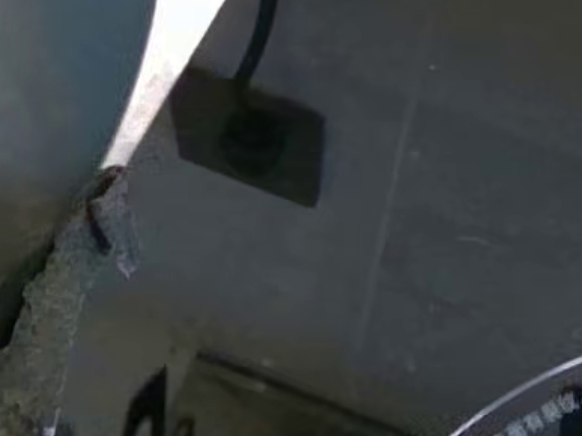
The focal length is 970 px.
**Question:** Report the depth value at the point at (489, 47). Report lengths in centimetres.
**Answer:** 18.7 centimetres, roughly.

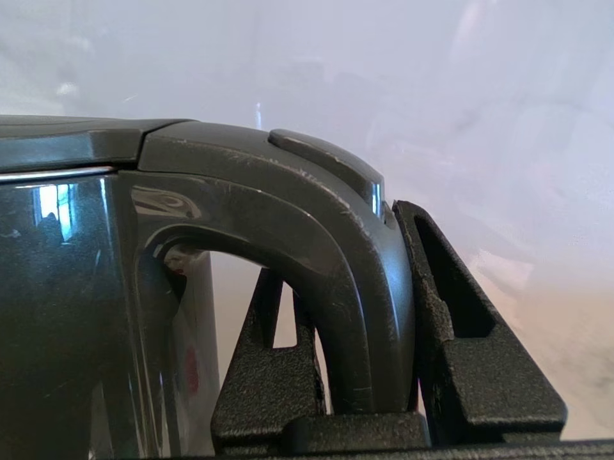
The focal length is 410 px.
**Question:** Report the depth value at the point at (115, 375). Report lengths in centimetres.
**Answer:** 9.5 centimetres, roughly.

